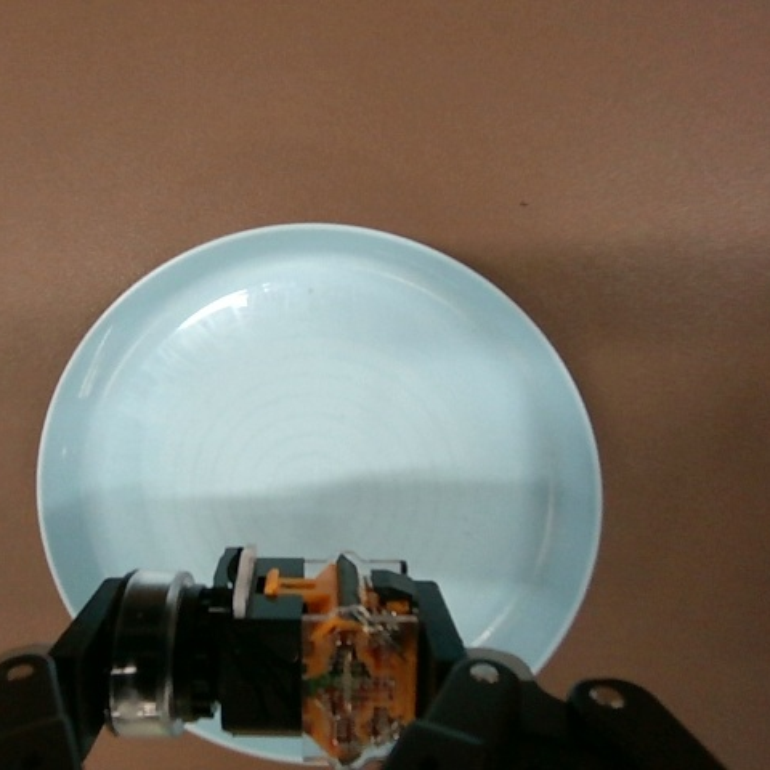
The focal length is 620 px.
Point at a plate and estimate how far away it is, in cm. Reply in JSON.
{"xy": [320, 392], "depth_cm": 21.3}
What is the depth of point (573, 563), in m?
0.205
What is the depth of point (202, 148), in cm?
20.7
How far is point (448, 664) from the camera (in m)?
0.119
